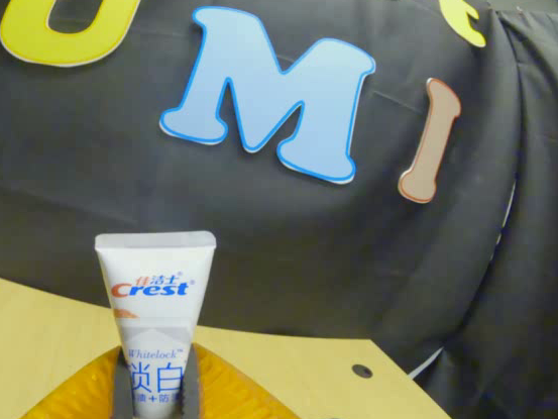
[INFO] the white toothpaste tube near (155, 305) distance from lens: 8.7 cm
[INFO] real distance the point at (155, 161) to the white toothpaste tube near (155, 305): 46.2 cm
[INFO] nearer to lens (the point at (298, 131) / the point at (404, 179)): The point at (298, 131)
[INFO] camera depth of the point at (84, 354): 37.5 cm
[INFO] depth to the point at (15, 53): 34.9 cm
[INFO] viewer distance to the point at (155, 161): 50.0 cm
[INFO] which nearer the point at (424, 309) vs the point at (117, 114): The point at (117, 114)
